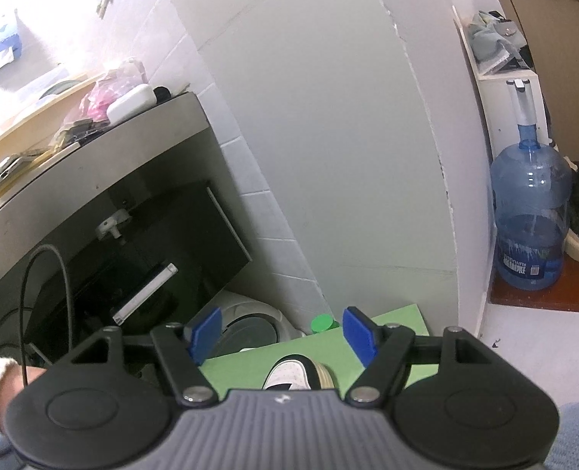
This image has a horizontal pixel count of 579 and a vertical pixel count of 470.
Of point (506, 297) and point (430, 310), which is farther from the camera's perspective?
point (506, 297)

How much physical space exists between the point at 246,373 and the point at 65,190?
40.8cm

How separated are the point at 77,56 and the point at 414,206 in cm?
101.3

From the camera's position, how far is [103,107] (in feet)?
1.358

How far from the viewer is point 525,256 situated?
0.581 m

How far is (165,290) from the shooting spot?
0.479 metres

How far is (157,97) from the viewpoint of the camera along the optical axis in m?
0.420

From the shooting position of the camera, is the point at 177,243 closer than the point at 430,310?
No

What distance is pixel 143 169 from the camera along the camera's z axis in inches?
29.11

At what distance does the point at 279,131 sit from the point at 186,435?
38.4cm

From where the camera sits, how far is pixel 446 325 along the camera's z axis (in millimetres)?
399

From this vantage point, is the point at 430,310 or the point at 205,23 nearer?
the point at 205,23

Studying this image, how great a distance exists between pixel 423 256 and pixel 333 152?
184 mm

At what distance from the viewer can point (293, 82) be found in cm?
31.3

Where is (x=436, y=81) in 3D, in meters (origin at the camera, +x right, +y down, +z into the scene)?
(0.181, -0.189, 0.278)

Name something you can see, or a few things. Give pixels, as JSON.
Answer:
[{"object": "blue water bottle", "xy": [531, 215]}]

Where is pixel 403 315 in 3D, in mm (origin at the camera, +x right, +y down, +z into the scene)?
(181, 126, 412)

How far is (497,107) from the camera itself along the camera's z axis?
62.1cm
